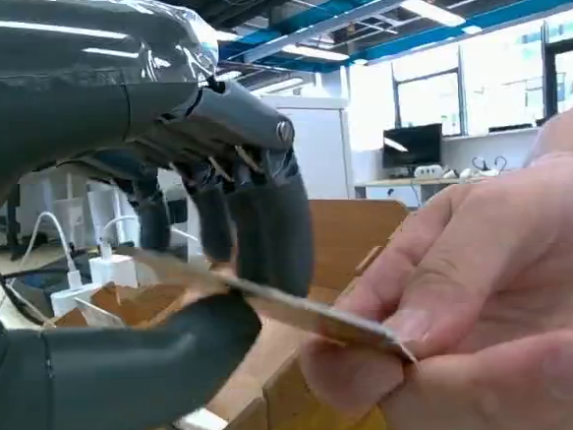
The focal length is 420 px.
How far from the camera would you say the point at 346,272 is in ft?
0.91

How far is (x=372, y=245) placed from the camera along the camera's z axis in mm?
260

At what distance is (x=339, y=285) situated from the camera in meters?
0.28

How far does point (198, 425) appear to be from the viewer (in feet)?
0.62
